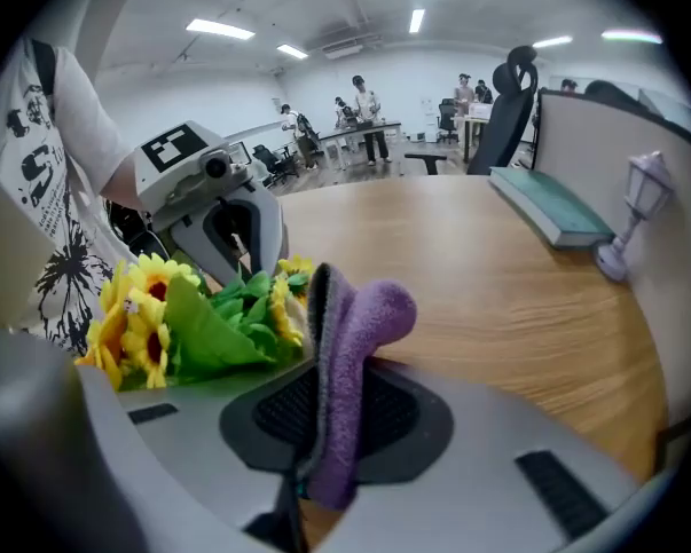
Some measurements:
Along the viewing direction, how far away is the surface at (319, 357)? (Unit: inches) 3.4 in
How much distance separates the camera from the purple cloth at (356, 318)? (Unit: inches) 3.6 in
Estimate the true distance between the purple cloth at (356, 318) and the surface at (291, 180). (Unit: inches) 172.3 in
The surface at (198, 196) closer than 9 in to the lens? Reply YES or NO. YES
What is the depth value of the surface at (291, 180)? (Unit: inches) 141.8 in
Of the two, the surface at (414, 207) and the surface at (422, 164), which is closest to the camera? The surface at (414, 207)
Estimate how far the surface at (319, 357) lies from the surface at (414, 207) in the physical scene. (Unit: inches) 12.0 in
